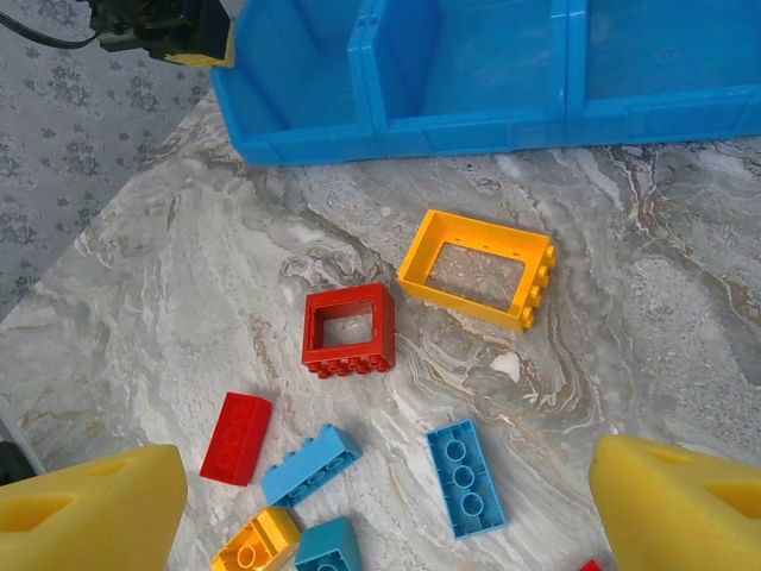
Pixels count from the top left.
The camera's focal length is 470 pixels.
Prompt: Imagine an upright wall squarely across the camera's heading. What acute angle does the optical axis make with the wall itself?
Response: 34 degrees

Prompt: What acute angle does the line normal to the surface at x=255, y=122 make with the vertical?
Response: 87 degrees

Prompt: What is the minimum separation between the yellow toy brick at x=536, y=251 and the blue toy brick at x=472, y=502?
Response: 69 mm

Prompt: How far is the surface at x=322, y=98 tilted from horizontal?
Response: 2 degrees

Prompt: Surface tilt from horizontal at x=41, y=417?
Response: 0 degrees

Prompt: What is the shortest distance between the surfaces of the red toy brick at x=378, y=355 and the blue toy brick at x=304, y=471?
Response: 40 mm

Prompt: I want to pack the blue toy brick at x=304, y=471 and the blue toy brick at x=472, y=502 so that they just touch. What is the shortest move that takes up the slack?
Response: 48 mm

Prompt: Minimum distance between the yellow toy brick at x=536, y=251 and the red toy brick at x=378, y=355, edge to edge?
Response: 11 mm

